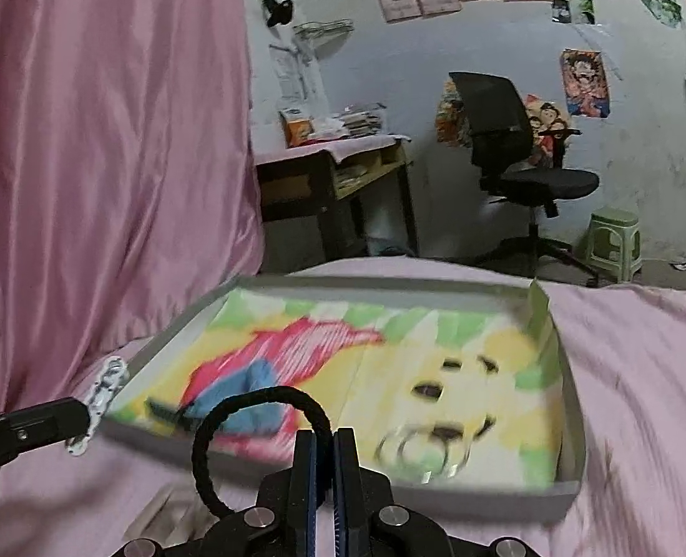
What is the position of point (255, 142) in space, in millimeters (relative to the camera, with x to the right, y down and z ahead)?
(-315, -520, 1356)

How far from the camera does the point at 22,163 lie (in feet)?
1.429

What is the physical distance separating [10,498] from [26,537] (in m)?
0.062

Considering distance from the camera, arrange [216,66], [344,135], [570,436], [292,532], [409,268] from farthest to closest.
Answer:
[344,135] > [216,66] > [409,268] > [570,436] > [292,532]

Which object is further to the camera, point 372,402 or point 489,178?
point 489,178

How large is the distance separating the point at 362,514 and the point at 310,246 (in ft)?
5.651

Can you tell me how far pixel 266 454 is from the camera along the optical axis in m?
0.231

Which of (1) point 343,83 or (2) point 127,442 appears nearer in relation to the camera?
(2) point 127,442

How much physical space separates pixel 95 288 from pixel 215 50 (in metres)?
0.780

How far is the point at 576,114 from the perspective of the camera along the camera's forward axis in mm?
1594

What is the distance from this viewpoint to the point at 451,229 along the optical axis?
207.8 centimetres

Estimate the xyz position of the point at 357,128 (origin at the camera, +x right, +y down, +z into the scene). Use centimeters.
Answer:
(7.2, -66.3, 160.2)

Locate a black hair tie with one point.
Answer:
(215, 428)

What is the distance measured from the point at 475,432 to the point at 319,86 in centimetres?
204.1

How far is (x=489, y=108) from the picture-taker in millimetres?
1527

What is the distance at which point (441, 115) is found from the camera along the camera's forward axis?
186.1 cm

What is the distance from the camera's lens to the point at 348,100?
6.485ft

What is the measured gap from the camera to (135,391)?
0.296 m
